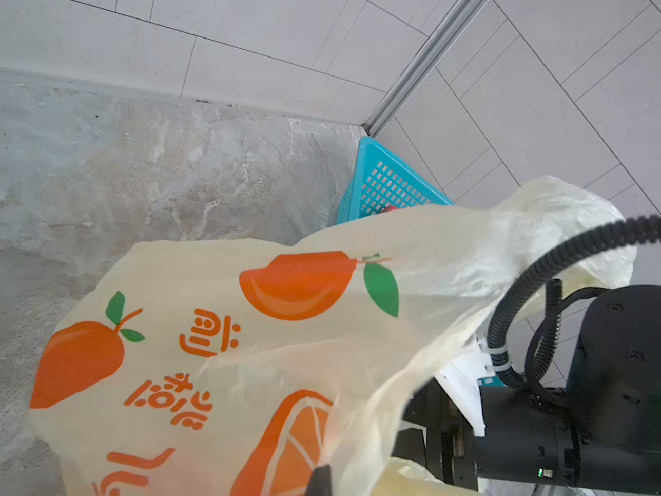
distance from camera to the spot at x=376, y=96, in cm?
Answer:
77.4 cm
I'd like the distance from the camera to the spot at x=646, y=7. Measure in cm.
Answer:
55.2 cm
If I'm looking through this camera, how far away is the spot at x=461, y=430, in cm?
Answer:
20.0 cm
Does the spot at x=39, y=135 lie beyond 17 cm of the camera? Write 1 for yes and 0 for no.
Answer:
1
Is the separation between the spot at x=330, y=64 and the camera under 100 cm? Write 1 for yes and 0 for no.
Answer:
1
